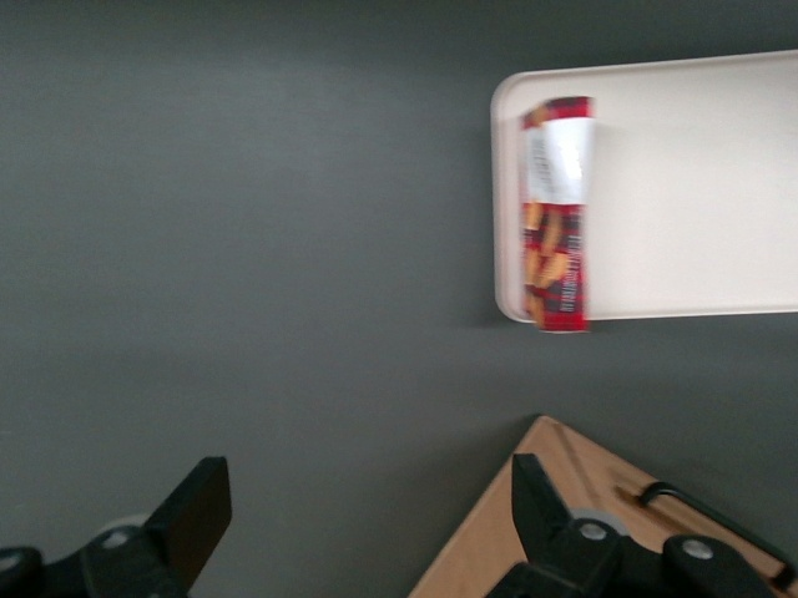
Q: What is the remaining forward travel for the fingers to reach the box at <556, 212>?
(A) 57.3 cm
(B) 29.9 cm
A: (B) 29.9 cm
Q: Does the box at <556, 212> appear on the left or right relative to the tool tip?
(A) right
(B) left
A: (A) right
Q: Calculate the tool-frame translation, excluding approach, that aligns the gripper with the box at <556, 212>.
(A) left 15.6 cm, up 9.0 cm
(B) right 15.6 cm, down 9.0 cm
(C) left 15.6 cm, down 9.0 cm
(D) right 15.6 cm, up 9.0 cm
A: (D) right 15.6 cm, up 9.0 cm
